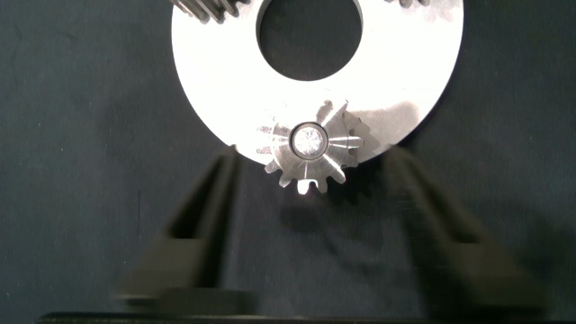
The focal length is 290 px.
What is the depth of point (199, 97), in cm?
15.4
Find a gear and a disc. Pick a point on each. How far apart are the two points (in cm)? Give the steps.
Gear: pixel (312, 143), depth: about 11.2 cm
Disc: pixel (391, 81), depth: about 14.2 cm
Difference in the image plane: about 5.2 cm
Depth difference = 14.2 - 11.2 = 3.0 cm
Straight-line distance = sqrt(difference in the image plane^2 + depth difference^2) = sqrt(5.2^2 + 3.0^2) = 6.0 cm
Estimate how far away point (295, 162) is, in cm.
11.4
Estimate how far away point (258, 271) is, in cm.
16.0
